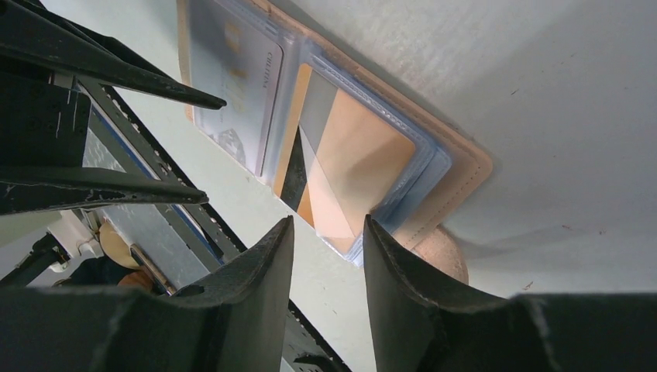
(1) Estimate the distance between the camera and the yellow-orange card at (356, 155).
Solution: 13.6 centimetres
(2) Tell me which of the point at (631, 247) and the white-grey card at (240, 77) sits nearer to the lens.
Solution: the point at (631, 247)
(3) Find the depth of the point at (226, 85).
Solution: 16.9 centimetres
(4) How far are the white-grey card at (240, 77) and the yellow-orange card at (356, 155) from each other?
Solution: 7.1 centimetres
